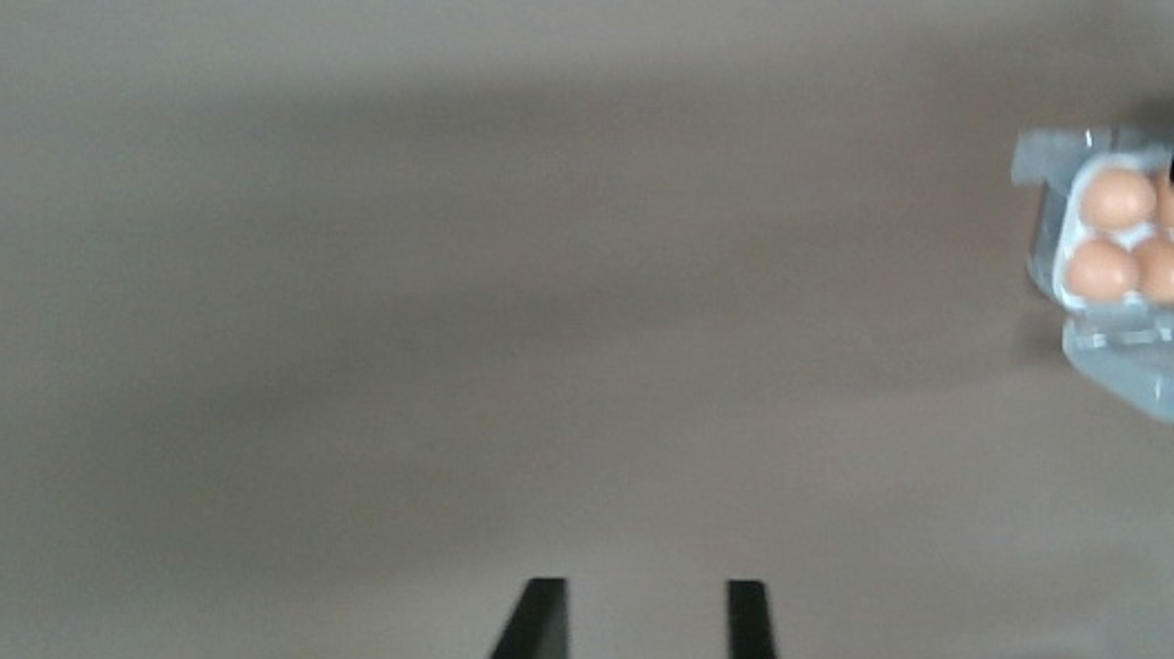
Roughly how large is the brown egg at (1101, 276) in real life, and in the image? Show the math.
Actual span ~ 3.6 cm
Edges: (1090, 299), (1117, 245)
Span in the image = sqrt((1117 - 1090)**2 + (299 - 245)**2) = 60 px
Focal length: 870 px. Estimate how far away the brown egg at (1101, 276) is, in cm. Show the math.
Depth = focal length * actual span / span in the image = 870 * 3.6 / 60 = 52.2 cm
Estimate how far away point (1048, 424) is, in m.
0.63
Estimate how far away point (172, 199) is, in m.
0.41
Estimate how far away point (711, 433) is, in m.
0.55
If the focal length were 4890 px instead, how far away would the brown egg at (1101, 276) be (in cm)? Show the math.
Depth = focal length * actual span / span in the image = 4890 * 3.6 / 60 = 293.4 cm
